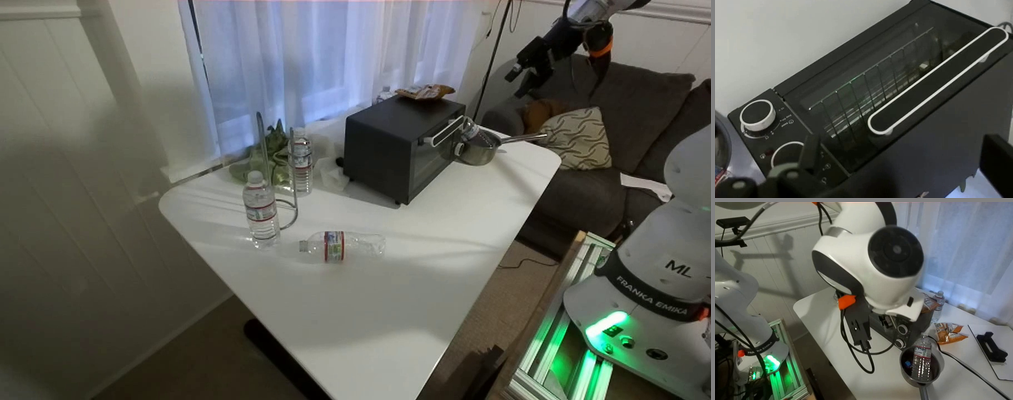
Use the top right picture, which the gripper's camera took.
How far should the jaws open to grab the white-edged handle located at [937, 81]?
2.7 centimetres, roughly.
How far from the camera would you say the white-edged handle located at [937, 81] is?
It's 34.4 centimetres away.
